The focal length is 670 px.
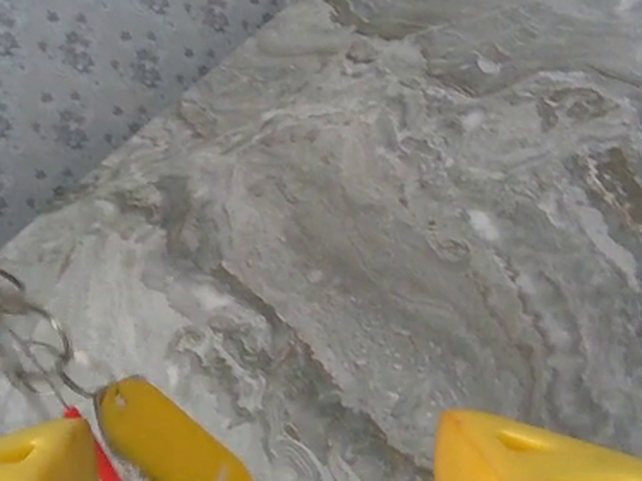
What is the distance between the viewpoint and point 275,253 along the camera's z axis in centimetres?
49.3

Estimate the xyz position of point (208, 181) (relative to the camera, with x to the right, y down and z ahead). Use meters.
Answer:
(-0.102, -0.053, 0.596)

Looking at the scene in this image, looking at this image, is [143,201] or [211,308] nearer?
[211,308]

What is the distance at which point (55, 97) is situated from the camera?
2.331 ft

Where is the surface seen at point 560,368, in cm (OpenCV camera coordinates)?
(11.8, 6.3, 34.9)

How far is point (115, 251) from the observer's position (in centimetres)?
57.7

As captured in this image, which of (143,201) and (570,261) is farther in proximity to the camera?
(143,201)

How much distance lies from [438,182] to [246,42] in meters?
0.397

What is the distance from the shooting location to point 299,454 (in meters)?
0.371

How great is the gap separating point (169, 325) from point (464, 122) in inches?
10.51

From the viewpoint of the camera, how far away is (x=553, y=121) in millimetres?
477

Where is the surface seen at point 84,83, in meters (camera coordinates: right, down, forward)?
(-0.267, -0.177, 0.727)

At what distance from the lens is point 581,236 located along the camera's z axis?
1.313 feet

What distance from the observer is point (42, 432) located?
84 millimetres

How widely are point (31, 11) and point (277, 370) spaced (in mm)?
491

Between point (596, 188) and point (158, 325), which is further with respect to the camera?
point (158, 325)

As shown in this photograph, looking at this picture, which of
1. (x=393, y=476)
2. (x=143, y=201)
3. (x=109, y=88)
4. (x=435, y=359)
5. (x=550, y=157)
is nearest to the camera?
(x=393, y=476)

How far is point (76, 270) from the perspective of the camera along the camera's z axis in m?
0.582

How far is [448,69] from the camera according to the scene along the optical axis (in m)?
0.573

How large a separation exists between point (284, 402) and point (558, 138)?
253mm

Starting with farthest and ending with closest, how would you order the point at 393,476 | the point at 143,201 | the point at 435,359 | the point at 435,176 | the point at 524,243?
the point at 143,201, the point at 435,176, the point at 524,243, the point at 435,359, the point at 393,476

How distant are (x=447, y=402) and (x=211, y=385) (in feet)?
0.495

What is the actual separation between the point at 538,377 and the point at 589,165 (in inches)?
6.10
